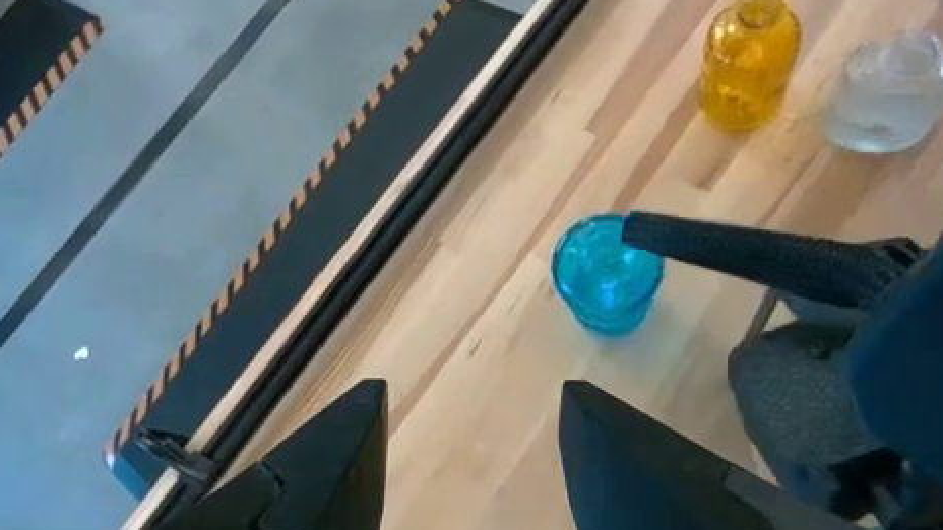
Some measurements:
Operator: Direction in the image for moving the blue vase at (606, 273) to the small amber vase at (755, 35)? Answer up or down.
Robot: up
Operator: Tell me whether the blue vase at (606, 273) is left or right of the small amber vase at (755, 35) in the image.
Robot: left
